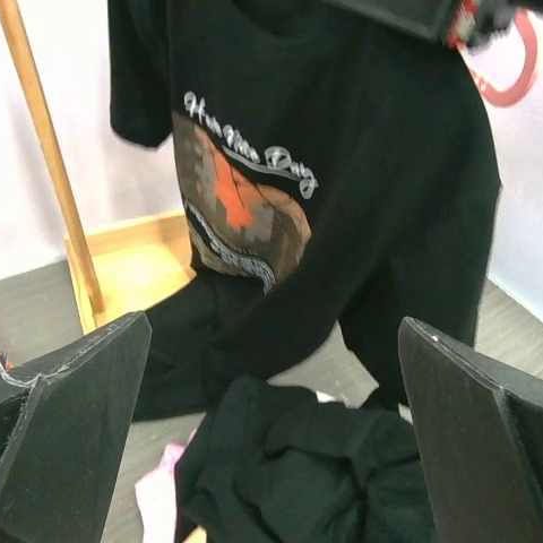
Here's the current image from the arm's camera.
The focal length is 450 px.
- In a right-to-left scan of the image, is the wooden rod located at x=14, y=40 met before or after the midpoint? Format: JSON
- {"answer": "after"}
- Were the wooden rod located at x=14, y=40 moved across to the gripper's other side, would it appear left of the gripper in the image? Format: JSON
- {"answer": "no"}
